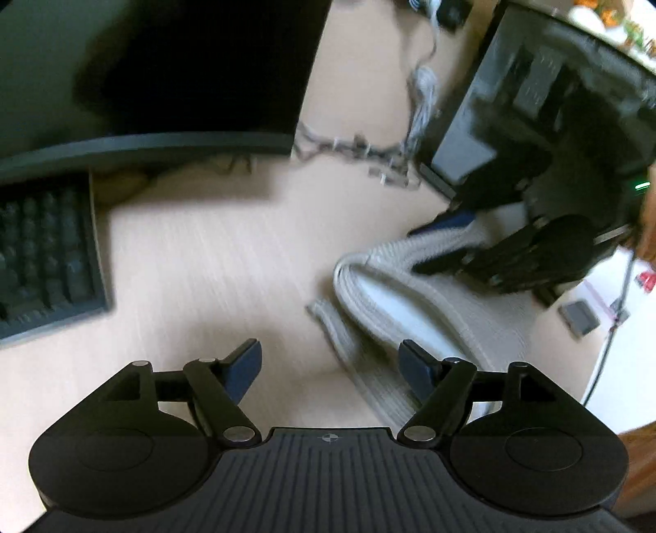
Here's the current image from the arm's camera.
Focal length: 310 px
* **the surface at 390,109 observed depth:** 52.9 cm.
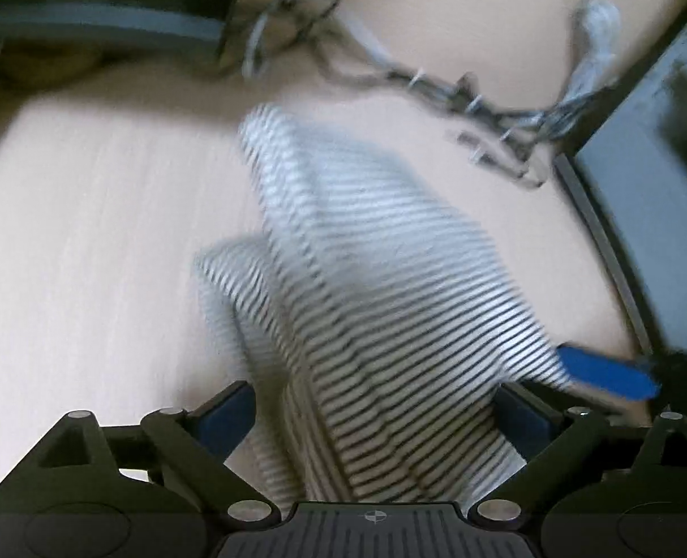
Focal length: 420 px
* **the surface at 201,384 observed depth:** 17.9 cm.
